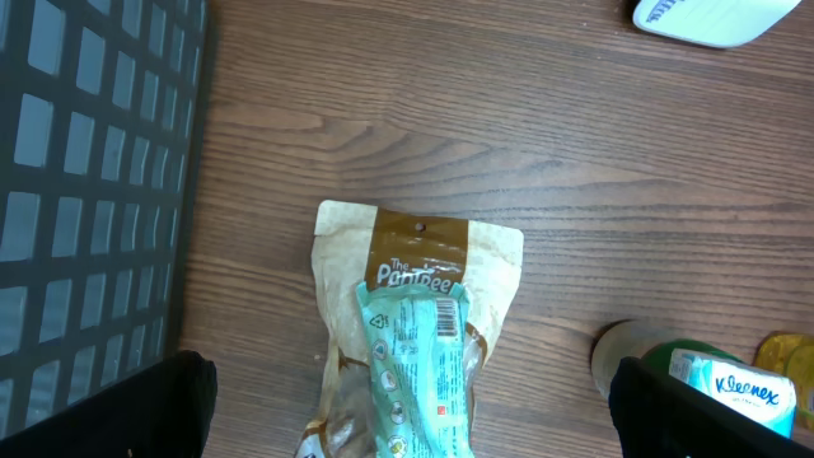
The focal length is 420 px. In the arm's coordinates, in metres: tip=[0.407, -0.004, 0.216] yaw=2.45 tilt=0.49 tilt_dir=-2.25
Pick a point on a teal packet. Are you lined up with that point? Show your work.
Teal packet: pixel (413, 317)
Where the gripper would land: (408, 290)
Gap right in the picture ≈ 0.004 m
Gap up in the picture ≈ -0.016 m
Picture right, in the arm's axes = (cos(yaw), sin(yaw)) = (cos(2.45), sin(2.45)) = (-0.770, 0.638)
Picture up, in the arm's axes = (-sin(yaw), cos(yaw)) = (-0.638, -0.770)
Move = gap right × picture right + gap up × picture up = 0.004 × (-0.770, 0.638) + (-0.016) × (-0.638, -0.770) = (0.007, 0.015) m
New position = tip + move = (0.407, -0.004) + (0.007, 0.015) = (0.414, 0.011) m
Distance to move = √(0.007² + 0.015²) = 0.017 m
Lined up (within 0.02 m)? 0.017 < 0.02, so yes
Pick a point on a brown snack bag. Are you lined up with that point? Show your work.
Brown snack bag: pixel (383, 247)
Where the gripper would land: (408, 290)
Gap right in the picture ≈ -0.017 m
Gap up in the picture ≈ 0.029 m
Picture right, in the arm's axes = (cos(yaw), sin(yaw)) = (cos(2.45), sin(2.45)) = (-0.770, 0.638)
Picture up, in the arm's axes = (-sin(yaw), cos(yaw)) = (-0.638, -0.770)
Move = gap right × picture right + gap up × picture up = -0.017 × (-0.770, 0.638) + 0.029 × (-0.638, -0.770) = (-0.005, -0.033) m
New position = tip + move = (0.407, -0.004) + (-0.005, -0.033) = (0.402, -0.037) m
Distance to move = √((-0.005)² + (-0.033)²) = 0.033 m
Lined up (within 0.02 m)? 0.033 ≥ 0.02, so no
